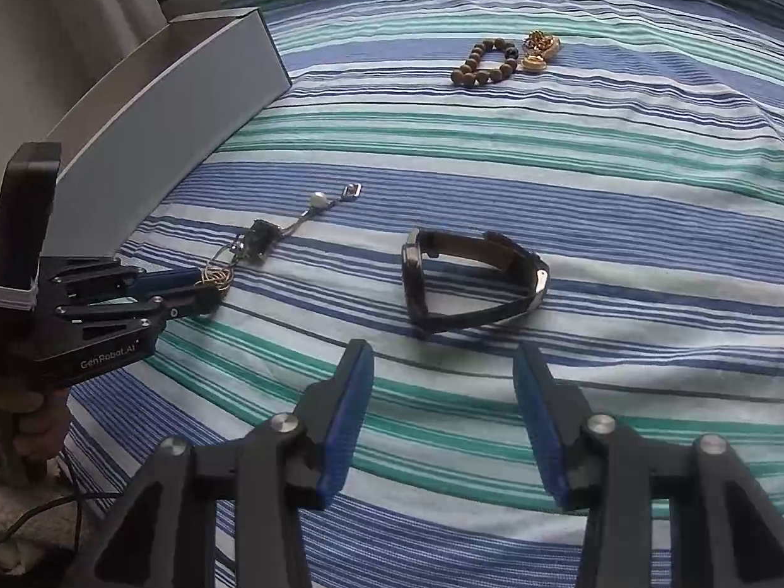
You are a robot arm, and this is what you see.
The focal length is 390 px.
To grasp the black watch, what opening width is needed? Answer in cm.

4.4 centimeters

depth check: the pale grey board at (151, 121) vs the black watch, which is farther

The pale grey board

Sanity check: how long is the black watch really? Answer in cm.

7.0 centimeters

